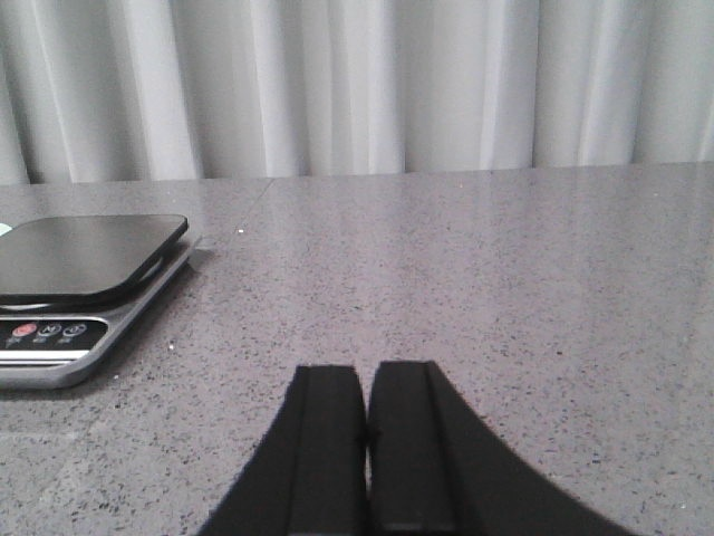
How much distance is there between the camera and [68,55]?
26.99 inches

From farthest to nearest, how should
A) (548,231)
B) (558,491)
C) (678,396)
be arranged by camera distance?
(548,231) > (678,396) > (558,491)

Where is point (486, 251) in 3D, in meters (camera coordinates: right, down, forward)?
(0.112, -0.003, 0.463)

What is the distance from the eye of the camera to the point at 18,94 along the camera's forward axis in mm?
722

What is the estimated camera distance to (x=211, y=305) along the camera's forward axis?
0.391m

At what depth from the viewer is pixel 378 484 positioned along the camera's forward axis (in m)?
0.076

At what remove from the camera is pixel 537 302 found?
1.233 feet

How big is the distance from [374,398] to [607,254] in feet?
1.318

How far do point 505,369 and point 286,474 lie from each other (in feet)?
0.823

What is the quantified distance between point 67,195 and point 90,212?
8.9 cm

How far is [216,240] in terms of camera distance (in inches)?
20.15

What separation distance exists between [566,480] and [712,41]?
0.638 m

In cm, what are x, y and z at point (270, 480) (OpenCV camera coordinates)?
(-1.1, 3.0, 7.4)

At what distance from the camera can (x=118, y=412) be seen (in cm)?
28.5

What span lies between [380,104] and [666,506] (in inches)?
22.43

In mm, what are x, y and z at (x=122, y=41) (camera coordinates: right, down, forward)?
(-291, -268, 698)

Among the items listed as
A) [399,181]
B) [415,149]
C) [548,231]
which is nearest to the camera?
[548,231]

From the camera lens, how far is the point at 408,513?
0.072 m

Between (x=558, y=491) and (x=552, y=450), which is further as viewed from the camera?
(x=552, y=450)

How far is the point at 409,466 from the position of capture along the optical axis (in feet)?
0.262

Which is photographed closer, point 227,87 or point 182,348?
point 182,348

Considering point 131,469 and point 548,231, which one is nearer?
point 131,469

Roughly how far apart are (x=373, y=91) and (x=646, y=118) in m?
0.346
